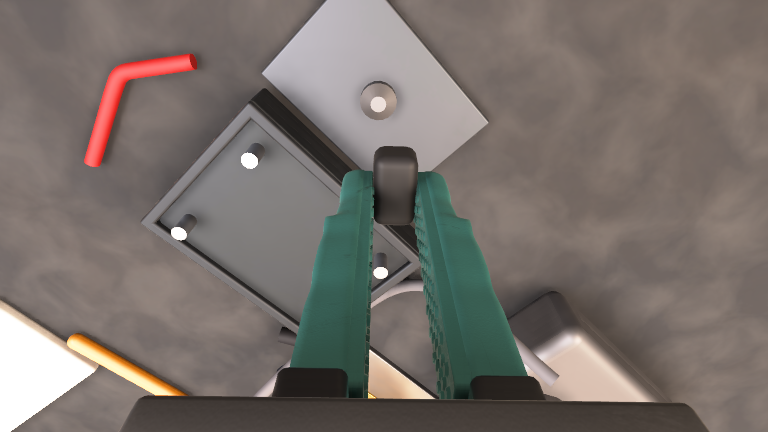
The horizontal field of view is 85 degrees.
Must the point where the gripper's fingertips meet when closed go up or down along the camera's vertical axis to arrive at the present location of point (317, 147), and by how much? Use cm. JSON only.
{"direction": "up", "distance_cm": 3.6}

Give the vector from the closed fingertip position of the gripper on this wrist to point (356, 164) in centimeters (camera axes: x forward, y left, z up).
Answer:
(13.7, 2.4, 2.7)

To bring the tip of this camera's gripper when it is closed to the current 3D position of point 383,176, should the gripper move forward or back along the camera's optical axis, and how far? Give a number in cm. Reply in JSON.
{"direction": "back", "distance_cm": 2.0}

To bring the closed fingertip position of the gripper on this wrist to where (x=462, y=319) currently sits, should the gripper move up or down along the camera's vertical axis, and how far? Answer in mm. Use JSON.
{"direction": "down", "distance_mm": 32}

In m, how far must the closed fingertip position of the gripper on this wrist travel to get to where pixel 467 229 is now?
0.050

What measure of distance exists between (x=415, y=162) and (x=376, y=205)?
0.021 m

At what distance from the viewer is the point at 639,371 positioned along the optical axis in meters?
0.391

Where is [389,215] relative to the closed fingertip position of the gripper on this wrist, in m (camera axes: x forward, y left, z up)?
(-0.012, 0.002, -0.010)

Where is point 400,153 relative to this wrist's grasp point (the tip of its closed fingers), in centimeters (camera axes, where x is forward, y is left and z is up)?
(-1.8, -0.2, 1.2)

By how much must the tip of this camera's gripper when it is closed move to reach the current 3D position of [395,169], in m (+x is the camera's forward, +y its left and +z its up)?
(-0.021, 0.000, 0.006)

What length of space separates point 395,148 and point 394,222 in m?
0.027

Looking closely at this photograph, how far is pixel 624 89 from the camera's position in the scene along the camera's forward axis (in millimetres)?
287

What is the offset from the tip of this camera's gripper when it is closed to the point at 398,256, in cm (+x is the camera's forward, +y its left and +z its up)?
(14.1, -0.7, -4.0)

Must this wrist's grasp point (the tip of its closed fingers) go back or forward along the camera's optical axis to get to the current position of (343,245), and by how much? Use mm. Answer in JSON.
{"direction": "back", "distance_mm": 53}

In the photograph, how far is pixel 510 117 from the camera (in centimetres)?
29.5

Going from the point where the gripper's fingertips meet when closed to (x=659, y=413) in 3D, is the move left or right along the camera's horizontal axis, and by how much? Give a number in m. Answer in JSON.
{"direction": "right", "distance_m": 0.036}

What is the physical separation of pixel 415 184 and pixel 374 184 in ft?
0.048

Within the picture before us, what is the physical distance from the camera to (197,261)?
0.303 meters

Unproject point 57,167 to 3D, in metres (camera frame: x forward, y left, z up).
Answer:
(0.311, 0.240, 0.036)

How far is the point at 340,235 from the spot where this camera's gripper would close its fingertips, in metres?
0.053
